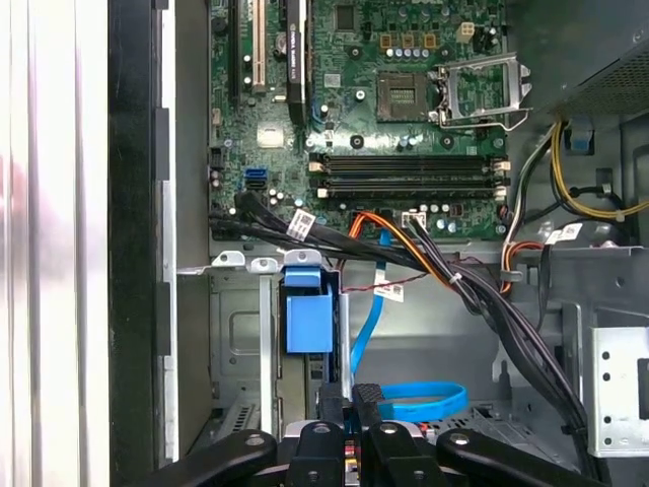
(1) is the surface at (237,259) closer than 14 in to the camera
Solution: Yes
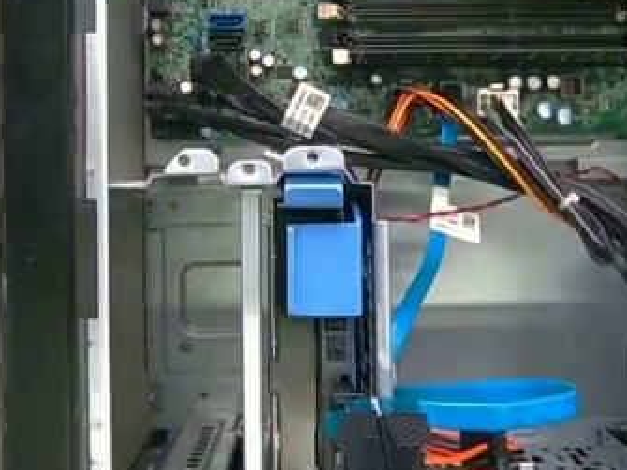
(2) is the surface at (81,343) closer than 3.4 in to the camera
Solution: No
